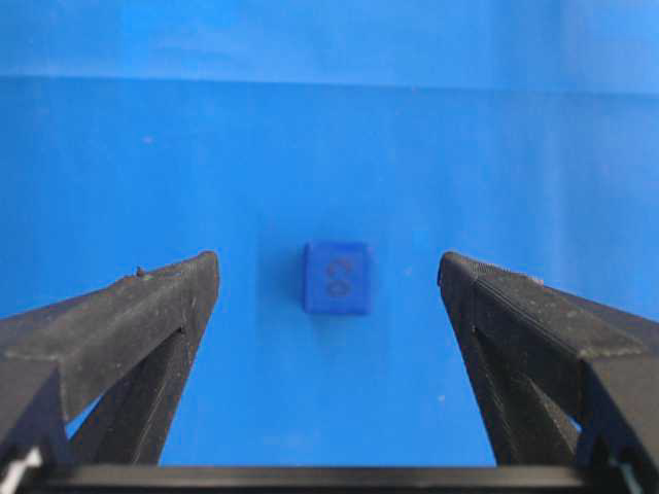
Query: The point at (141, 449) — depth (cm)? Return JSON.
Result: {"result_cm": 12.4}
Query: please estimate depth for the point at (411, 240)
Give it in cm. Return JSON.
Result: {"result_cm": 40.5}
Query: what's the real distance the point at (411, 240) to the point at (292, 448)
Give it in cm. Return JSON.
Result: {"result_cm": 14.5}
Query: Estimate the camera's range to the point at (79, 127). Give it in cm. Return JSON.
Result: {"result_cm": 40.4}
Query: Could you tell me how far apart the point at (79, 127) and the point at (328, 436) really are (cm)? Return JSON.
Result: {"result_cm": 24.3}
Query: How far does the point at (79, 380) sit from the point at (141, 449) (cm)? Return JSON.
Result: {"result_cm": 3.6}
Query: Which has more distance from the camera: the point at (292, 448) or the point at (79, 380)? Return JSON.
Result: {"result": "point at (292, 448)"}
